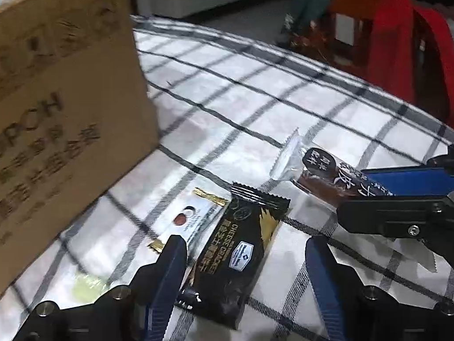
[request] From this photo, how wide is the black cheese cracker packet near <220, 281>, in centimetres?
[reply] I'd estimate 3.5 centimetres.
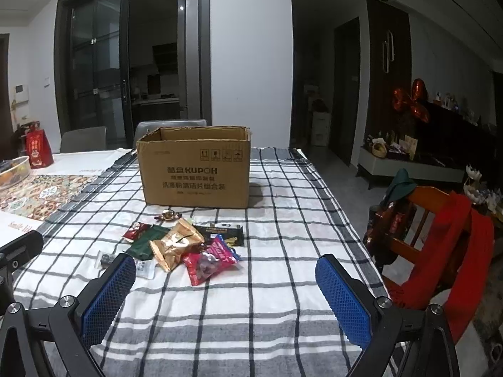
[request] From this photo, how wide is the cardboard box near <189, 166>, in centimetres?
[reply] I'd estimate 22.8 centimetres.
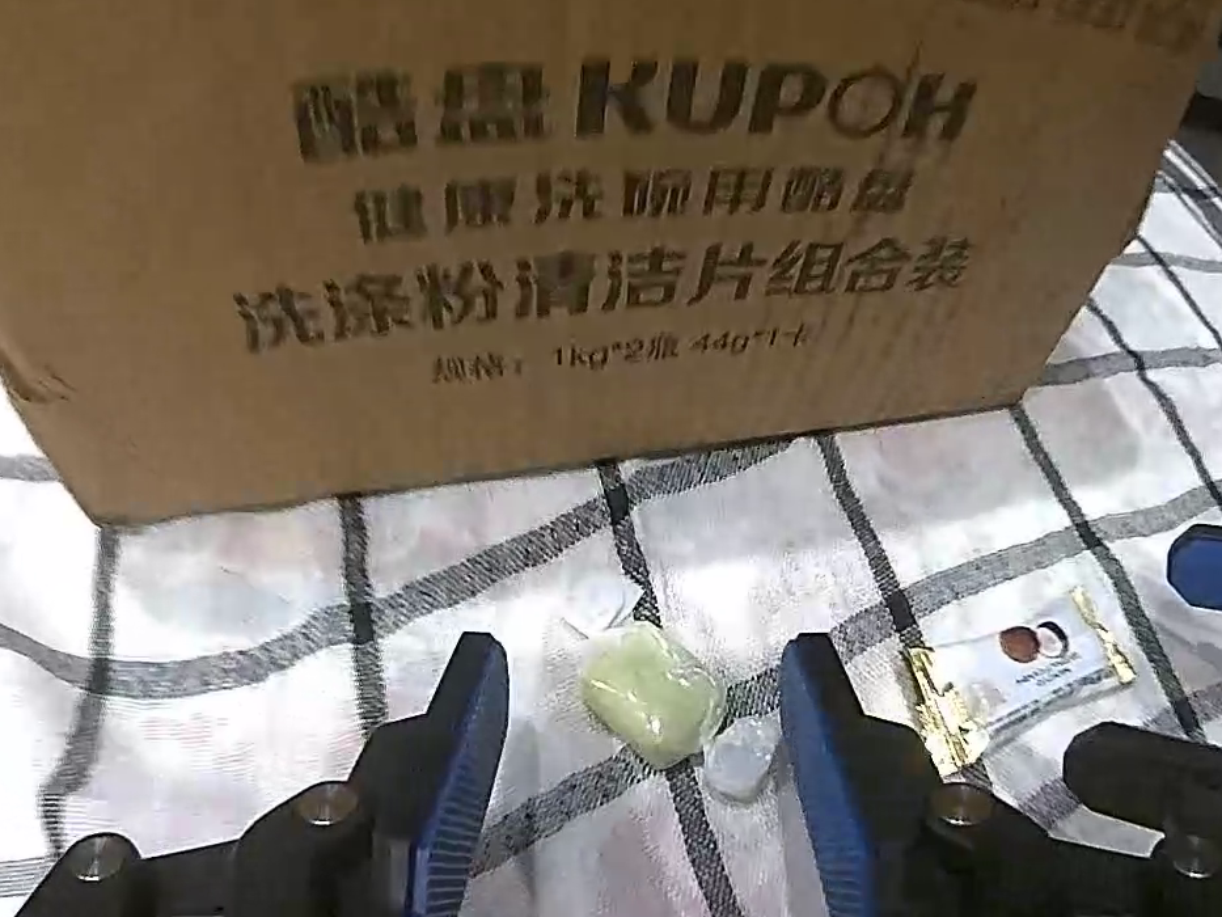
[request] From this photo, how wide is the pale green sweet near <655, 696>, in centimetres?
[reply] I'd estimate 1.9 centimetres.
